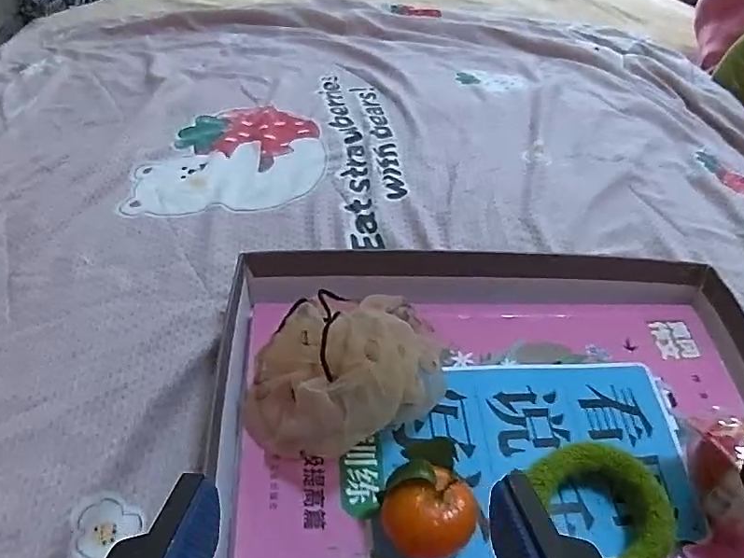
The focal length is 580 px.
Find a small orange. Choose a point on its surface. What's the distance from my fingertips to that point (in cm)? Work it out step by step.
Where the fingertips would meet: pixel (358, 486), depth ≈ 13.1 cm
Small orange: pixel (428, 520), depth ≈ 21.4 cm
Forward = object depth - fingertip depth = 21.4 - 13.1 = 8.3 cm
Right of the fingertips ≈ 2.7 cm
Down from the fingertips ≈ 3.6 cm
Distance = sqrt(forward^2 + right^2 + down^2) = sqrt(8.3^2 + 2.7^2 + 3.6^2) = 9.4 cm
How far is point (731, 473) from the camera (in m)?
0.211
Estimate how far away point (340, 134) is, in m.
0.450
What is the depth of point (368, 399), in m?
0.234
